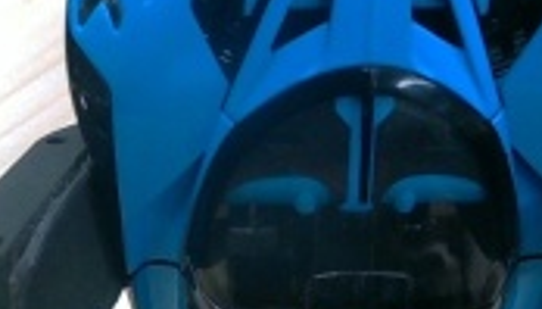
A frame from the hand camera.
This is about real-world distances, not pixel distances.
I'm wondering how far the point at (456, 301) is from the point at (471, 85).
Just about 2.7 cm.
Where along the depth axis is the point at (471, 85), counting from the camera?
The depth is 6.9 cm.
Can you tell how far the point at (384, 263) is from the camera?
Somewhere near 7.7 cm.
